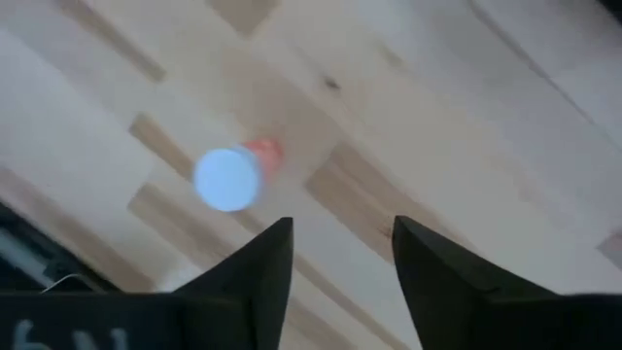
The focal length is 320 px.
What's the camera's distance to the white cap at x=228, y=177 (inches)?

about 4.9 in

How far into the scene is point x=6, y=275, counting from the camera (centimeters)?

about 20.7 cm

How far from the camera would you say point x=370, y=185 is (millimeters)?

about 190 mm

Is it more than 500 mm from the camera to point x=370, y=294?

no

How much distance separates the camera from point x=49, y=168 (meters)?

about 0.204 m

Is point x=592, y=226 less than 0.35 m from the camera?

yes

